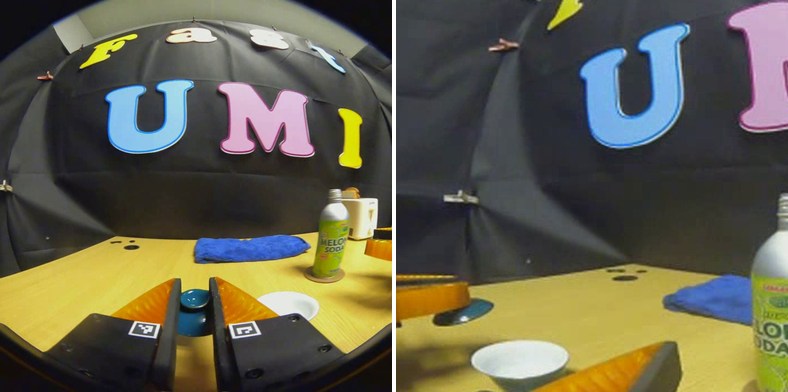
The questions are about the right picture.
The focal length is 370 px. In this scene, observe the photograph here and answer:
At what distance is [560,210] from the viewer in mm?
899

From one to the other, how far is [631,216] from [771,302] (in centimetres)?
58.5

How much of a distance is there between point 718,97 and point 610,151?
0.289 meters

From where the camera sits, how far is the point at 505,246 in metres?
0.912

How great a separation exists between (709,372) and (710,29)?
58.7cm

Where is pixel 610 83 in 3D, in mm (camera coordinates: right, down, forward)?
(22, -263, 730)

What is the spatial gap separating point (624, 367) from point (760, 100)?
0.500 meters

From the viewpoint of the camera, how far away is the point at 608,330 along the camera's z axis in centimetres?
44.2

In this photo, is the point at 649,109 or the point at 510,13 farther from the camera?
the point at 510,13

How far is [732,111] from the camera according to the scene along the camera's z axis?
1.752 feet

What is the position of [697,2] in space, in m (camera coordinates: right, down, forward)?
(0.146, -0.406, 0.558)

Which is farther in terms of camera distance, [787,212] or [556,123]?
[556,123]

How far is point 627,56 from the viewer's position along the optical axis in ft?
2.287

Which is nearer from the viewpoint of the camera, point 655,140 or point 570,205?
point 655,140

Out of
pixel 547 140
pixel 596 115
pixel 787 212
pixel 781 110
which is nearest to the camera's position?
pixel 787 212

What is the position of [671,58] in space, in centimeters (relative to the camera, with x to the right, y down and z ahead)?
(12.3, -28.6, 61.0)

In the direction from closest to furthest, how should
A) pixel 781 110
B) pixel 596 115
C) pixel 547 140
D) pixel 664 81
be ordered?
pixel 781 110 → pixel 664 81 → pixel 596 115 → pixel 547 140

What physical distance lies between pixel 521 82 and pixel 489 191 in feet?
1.132

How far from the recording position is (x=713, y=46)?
0.544 metres

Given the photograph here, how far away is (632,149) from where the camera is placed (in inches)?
28.57

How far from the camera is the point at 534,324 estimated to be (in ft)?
1.646

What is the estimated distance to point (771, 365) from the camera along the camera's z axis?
0.192 metres

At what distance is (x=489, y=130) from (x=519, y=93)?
0.437 ft
